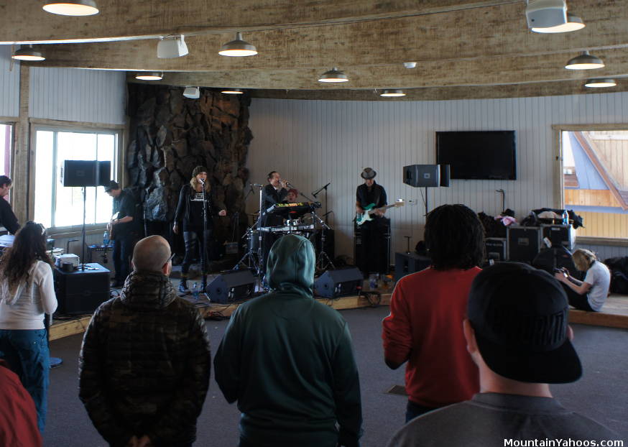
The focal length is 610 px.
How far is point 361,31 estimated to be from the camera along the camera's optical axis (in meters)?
6.78

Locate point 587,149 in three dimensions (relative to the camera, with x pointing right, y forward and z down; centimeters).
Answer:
(461, 1029, -125)

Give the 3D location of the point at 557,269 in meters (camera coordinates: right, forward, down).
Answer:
(3.06, 7.66, 0.57)

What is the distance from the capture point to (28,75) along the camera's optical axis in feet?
27.1

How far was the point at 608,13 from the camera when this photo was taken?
214 inches

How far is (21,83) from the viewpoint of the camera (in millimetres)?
8180

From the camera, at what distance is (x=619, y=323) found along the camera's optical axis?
728cm

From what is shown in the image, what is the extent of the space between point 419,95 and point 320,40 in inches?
171

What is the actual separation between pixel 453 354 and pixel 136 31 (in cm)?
445

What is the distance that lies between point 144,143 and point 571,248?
6.98 meters

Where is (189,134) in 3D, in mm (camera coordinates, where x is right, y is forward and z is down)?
(-2133, 10438, -1530)

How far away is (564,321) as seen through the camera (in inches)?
43.8

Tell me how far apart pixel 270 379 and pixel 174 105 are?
28.4ft

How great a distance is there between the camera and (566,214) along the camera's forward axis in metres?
9.58

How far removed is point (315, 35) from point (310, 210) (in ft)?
8.81

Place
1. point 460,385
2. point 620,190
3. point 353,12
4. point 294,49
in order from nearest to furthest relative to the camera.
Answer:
point 460,385
point 353,12
point 294,49
point 620,190

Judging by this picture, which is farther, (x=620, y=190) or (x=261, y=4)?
(x=620, y=190)

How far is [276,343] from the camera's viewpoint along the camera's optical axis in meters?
2.20

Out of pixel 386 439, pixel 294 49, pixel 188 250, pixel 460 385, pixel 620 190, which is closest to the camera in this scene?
pixel 460 385

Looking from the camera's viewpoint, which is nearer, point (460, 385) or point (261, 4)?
point (460, 385)

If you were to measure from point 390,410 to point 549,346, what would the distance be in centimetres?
370

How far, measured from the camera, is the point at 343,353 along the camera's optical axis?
7.36 feet

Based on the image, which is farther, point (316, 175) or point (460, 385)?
point (316, 175)
